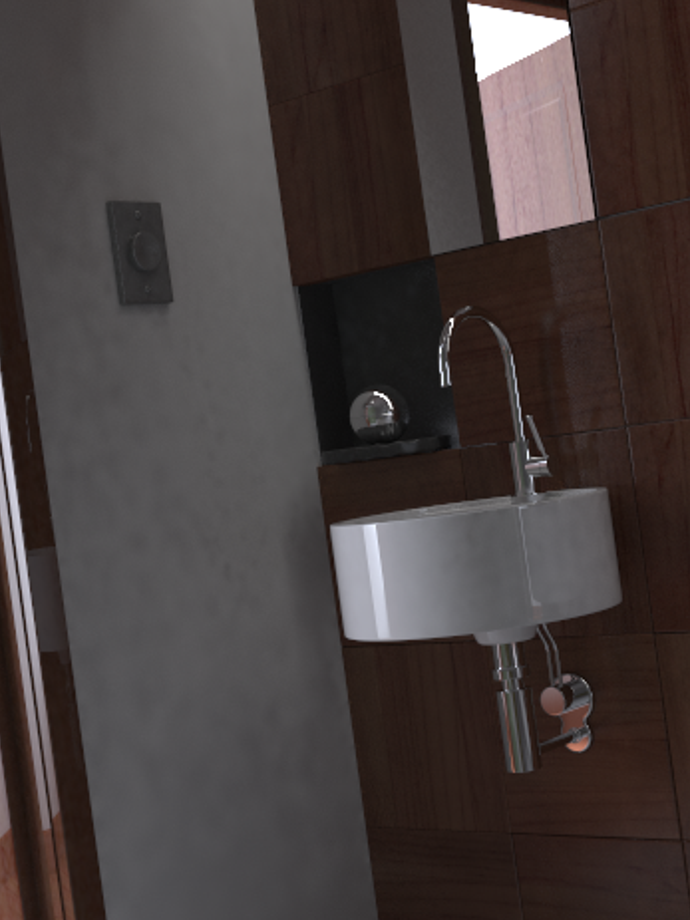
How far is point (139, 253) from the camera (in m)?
2.79
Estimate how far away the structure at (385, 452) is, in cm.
298.1
